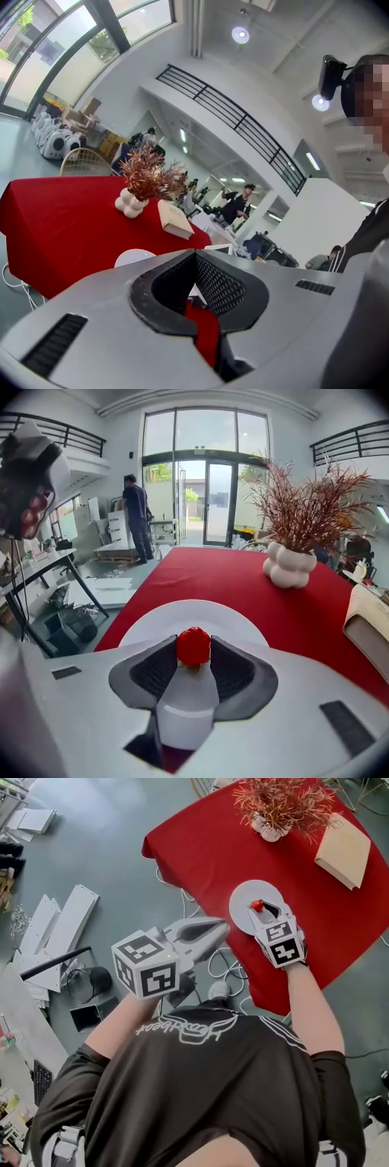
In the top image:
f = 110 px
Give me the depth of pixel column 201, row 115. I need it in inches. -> 111.4 inches
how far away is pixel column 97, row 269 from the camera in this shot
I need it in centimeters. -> 15.6 centimeters
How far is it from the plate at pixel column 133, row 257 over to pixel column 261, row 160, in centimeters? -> 366.0 centimeters
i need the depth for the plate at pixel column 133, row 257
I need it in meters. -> 0.238 meters
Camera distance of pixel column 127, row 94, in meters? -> 2.479 meters
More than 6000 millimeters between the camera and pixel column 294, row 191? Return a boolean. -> false
